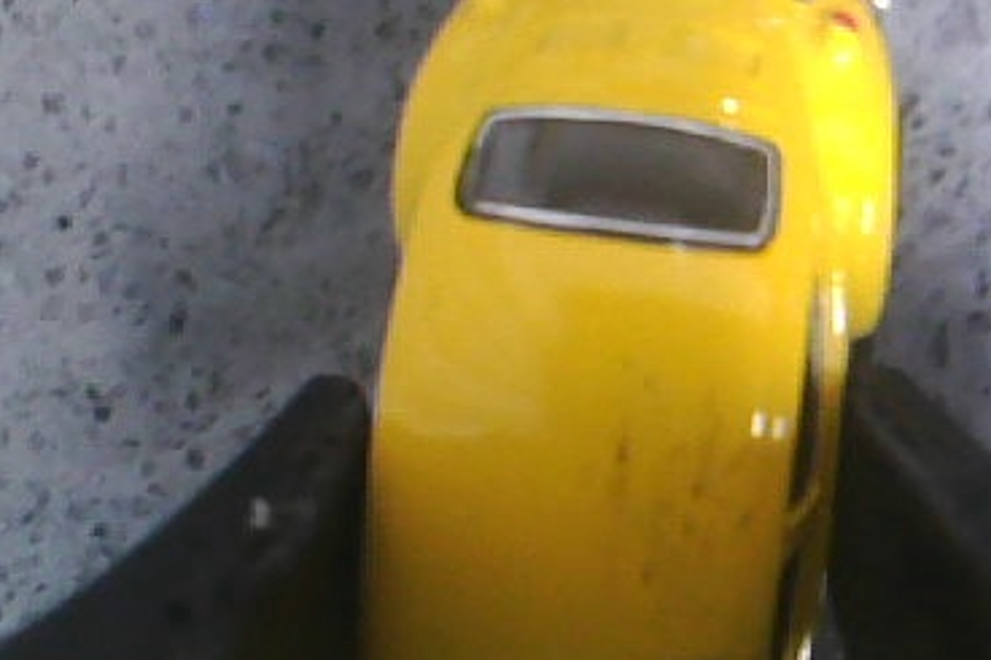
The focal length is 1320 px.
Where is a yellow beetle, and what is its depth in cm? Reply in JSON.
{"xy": [650, 138], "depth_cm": 9.4}
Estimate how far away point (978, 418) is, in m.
0.128
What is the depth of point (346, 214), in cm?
13.7
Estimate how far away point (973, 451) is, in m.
0.099
